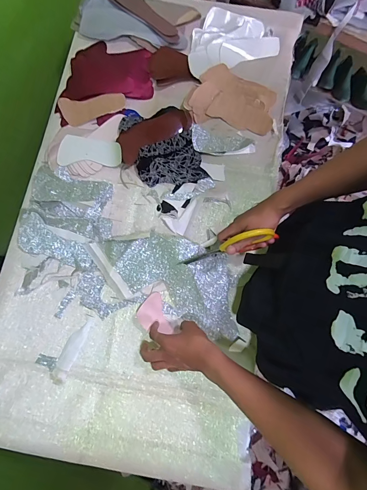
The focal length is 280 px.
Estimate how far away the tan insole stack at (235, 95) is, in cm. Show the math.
Endpoints: (183, 103), (273, 120)
Real span ~ 23.4 cm
Apparent span = sqrt((273 - 183)**2 + (120 - 103)**2) = 92 px
Distance from the camera = focal length * real span / apparent span = 280 * 23.4 / 92 = 71.2 cm
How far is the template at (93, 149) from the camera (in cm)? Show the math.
Endpoints: (57, 151), (121, 153)
Real span ~ 15.7 cm
Apparent span = sqrt((121 - 57)**2 + (153 - 151)**2) = 64 px
Distance from the camera = focal length * real span / apparent span = 280 * 15.7 / 64 = 68.7 cm
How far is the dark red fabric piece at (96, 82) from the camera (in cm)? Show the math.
Endpoints: (58, 96), (152, 96)
Real span ~ 25.0 cm
Apparent span = 152 - 58 = 94 px
Distance from the camera = focal length * real span / apparent span = 280 * 25.0 / 94 = 74.5 cm
